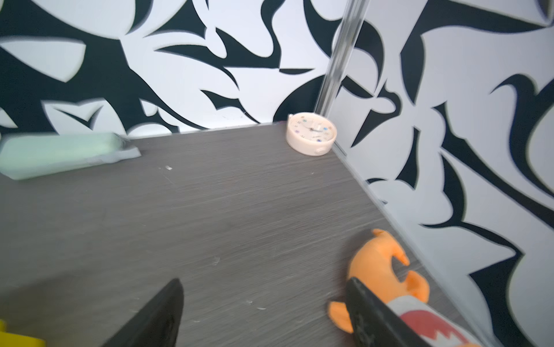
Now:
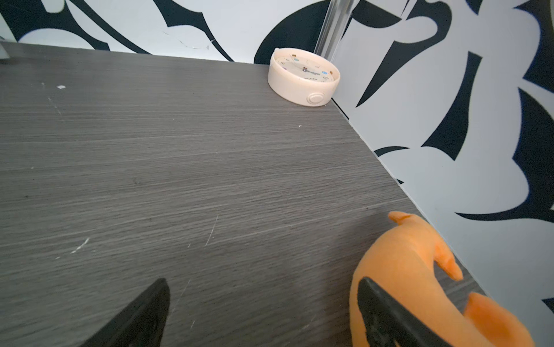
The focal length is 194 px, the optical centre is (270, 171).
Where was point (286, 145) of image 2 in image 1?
[305, 189]
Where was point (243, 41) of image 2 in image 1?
[266, 109]
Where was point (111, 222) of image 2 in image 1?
[226, 249]
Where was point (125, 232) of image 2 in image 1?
[234, 253]
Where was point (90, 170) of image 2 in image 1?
[205, 221]
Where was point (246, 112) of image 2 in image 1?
[277, 168]
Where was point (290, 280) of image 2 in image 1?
[318, 271]
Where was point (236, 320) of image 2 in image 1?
[295, 291]
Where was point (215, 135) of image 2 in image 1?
[262, 188]
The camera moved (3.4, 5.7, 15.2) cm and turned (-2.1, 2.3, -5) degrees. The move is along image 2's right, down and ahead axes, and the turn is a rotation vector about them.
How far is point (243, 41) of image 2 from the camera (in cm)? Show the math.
Same point in image 1: (266, 109)
Lens distortion: small, but non-square pixels can throw off triangulation
Depth by eye ≈ 38.5 cm
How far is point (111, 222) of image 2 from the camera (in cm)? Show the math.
Same point in image 1: (226, 249)
Lens distortion: small, but non-square pixels can throw off triangulation
Depth by eye ≈ 15.2 cm
